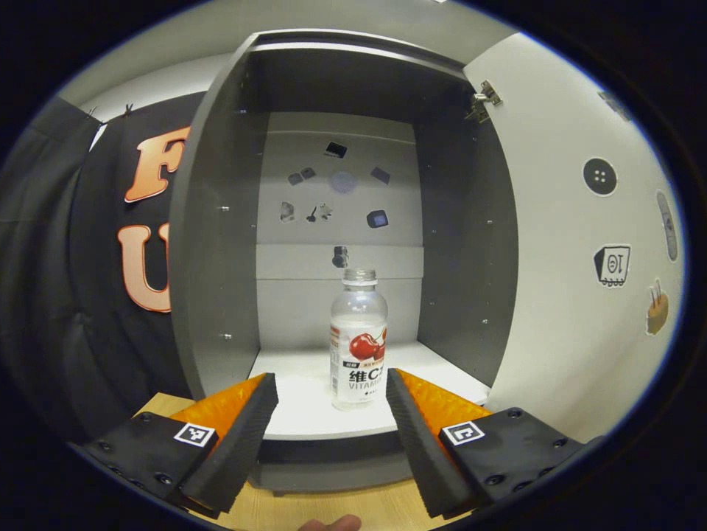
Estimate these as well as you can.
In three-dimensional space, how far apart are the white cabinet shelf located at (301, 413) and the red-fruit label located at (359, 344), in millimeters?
From the white cabinet shelf located at (301, 413) to the red-fruit label located at (359, 344) it is 133 mm.
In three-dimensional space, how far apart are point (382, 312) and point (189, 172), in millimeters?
From point (382, 312) to point (189, 172) it is 234 mm.
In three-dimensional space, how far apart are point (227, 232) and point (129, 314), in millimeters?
From point (227, 232) to point (129, 314) it is 693 mm.
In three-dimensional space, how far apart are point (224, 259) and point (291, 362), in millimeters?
From point (224, 259) to point (291, 362) it is 259 mm.
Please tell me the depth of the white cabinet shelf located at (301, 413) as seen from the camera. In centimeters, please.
From where the picture was taken, the white cabinet shelf located at (301, 413) is about 23.1 cm away.
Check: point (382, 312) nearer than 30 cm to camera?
Yep
